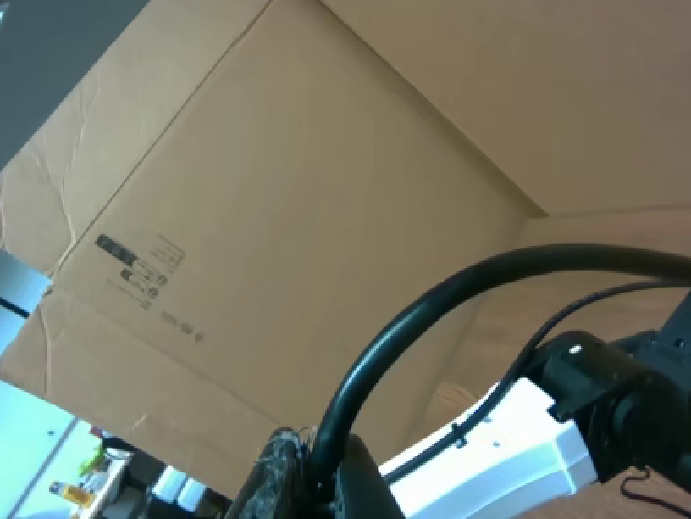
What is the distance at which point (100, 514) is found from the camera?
11.722 ft

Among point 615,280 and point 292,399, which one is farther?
point 292,399

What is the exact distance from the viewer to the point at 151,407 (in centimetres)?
87.0

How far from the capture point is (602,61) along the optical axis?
685 mm

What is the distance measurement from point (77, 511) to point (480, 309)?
357.6 cm

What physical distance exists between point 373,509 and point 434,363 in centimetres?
105.0

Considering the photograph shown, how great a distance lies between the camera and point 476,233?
1127mm

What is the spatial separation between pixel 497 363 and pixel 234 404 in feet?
1.51

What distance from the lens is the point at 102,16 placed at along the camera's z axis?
303.3 centimetres

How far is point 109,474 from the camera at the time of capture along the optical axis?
141.36 inches

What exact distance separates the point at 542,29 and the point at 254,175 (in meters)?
0.50

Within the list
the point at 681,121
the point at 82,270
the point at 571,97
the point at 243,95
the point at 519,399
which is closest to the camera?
the point at 519,399

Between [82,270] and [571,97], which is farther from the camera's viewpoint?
[82,270]

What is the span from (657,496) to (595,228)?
0.48 metres

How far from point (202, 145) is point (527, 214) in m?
0.67

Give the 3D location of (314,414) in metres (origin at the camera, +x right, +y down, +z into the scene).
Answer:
(-0.057, 0.279, 0.988)

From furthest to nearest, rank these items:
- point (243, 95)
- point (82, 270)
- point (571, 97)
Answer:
point (243, 95)
point (82, 270)
point (571, 97)

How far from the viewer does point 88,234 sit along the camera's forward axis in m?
0.83

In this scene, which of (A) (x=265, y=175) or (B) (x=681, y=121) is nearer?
(B) (x=681, y=121)

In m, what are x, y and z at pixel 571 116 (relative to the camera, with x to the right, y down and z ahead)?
(0.329, -0.209, 0.806)

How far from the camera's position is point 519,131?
913 millimetres

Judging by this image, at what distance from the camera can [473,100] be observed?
2.988 feet

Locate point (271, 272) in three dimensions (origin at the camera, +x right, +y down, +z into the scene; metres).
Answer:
(-0.129, 0.022, 0.956)
